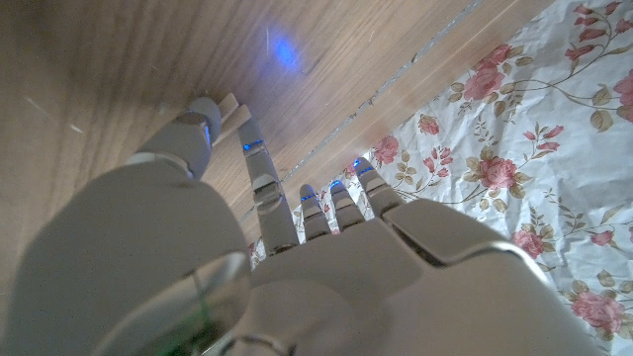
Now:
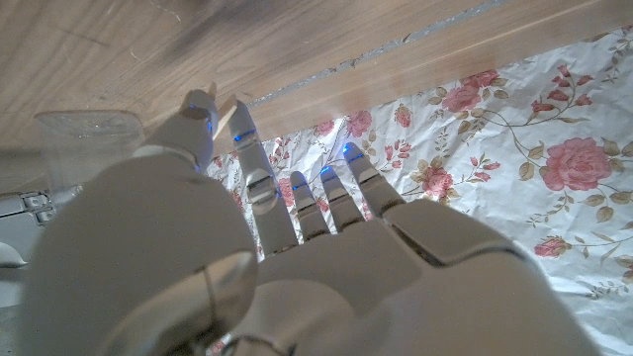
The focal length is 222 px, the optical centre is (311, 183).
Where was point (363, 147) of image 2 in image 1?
[400, 170]
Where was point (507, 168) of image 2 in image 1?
[575, 126]
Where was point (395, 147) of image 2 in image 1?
[434, 157]
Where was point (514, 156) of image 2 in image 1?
[576, 111]
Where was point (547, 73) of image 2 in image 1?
[564, 20]
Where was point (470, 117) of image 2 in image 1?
[501, 96]
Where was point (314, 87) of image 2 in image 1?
[338, 138]
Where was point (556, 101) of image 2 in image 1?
[592, 39]
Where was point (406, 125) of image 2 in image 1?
[436, 131]
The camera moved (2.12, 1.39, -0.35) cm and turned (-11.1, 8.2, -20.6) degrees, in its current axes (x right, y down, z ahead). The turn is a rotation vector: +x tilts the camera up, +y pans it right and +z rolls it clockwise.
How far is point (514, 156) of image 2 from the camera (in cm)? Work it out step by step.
Same point in image 1: (576, 111)
Lens distortion: small, but non-square pixels can throw off triangulation
Estimated depth ~ 39.2 cm
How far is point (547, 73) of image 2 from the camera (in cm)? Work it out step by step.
Same point in image 1: (564, 20)
Lens distortion: small, but non-square pixels can throw off triangulation
Estimated depth ~ 38.3 cm
